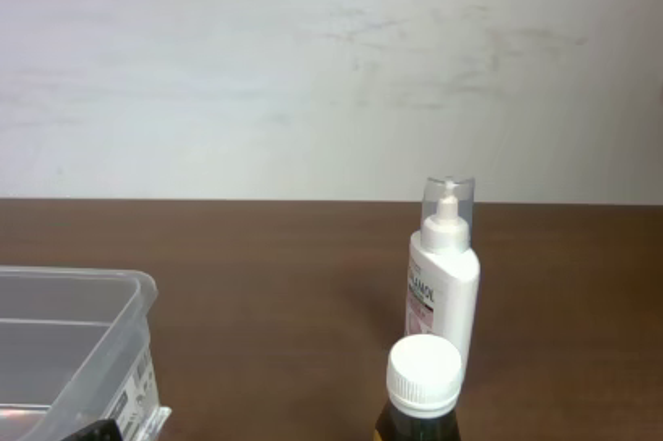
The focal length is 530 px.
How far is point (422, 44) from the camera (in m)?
0.542
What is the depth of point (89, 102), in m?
0.573
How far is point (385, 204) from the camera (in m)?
0.619
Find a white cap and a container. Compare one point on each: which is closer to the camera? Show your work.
White cap: at (426, 372), depth ≈ 20.2 cm
Container: at (5, 348), depth ≈ 33.2 cm
Comparison: 20.2 < 33.2
Answer: white cap
